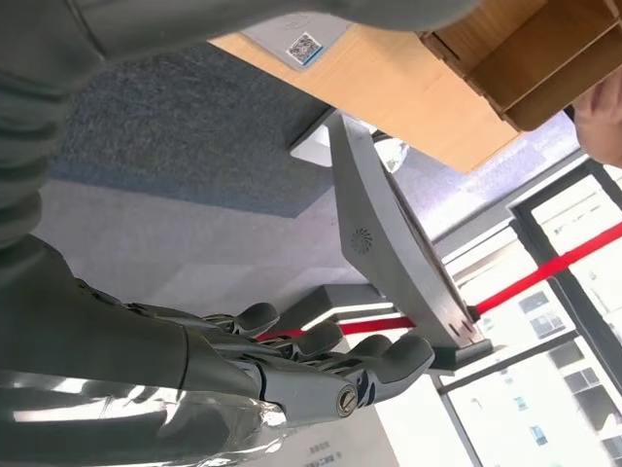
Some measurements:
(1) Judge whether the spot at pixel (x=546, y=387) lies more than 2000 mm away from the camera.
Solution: Yes
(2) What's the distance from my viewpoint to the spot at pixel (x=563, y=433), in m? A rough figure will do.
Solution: 3.06 m
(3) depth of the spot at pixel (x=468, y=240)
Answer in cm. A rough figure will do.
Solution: 352 cm
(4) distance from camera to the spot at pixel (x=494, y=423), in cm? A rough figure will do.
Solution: 335 cm
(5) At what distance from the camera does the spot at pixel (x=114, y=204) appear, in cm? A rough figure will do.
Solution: 166 cm
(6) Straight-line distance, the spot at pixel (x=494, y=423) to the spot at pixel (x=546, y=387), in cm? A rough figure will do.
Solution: 52 cm
